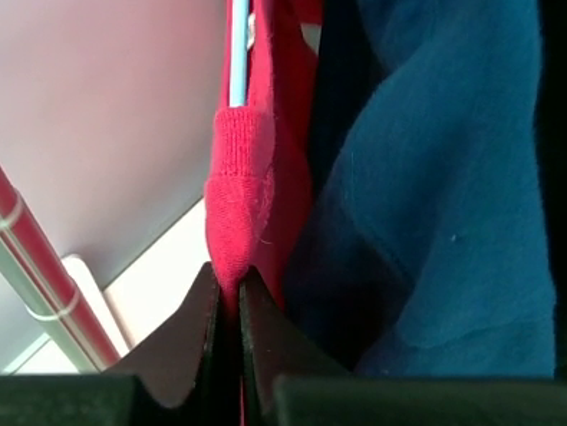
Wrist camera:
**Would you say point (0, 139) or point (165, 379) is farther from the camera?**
Point (0, 139)

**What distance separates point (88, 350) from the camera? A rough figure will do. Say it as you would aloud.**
Twenty-seven centimetres

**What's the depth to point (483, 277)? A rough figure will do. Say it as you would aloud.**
Twelve centimetres

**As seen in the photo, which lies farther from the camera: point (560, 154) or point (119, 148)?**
Point (119, 148)

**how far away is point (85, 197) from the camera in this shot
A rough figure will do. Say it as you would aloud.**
Forty-nine centimetres

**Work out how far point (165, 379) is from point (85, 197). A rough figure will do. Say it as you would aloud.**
Forty-five centimetres

